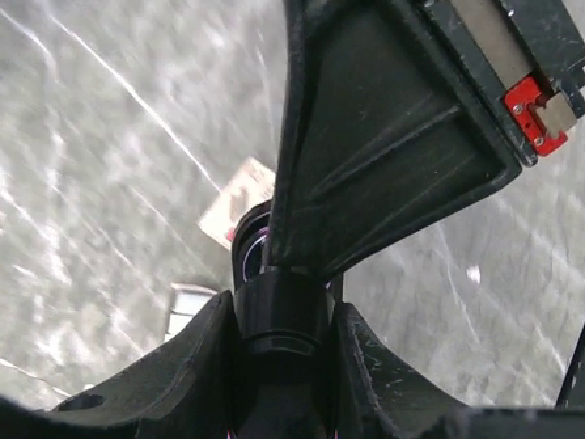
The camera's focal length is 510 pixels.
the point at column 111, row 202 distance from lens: 336 mm.
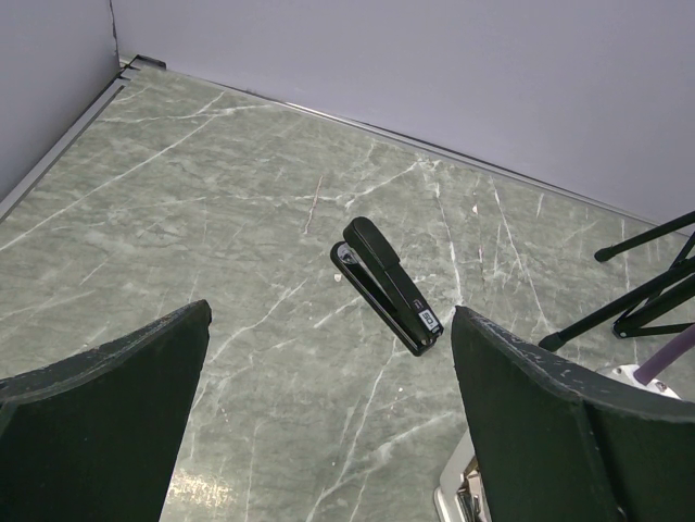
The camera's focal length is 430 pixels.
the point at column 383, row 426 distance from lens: 381 mm.
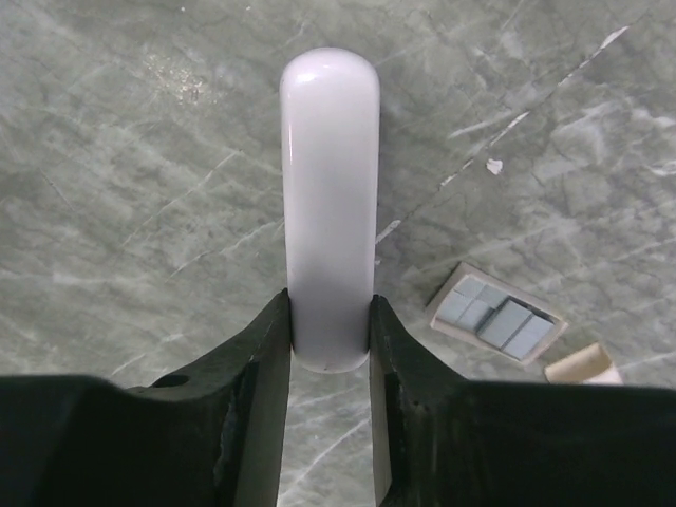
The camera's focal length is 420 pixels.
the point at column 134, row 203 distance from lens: 163 mm.
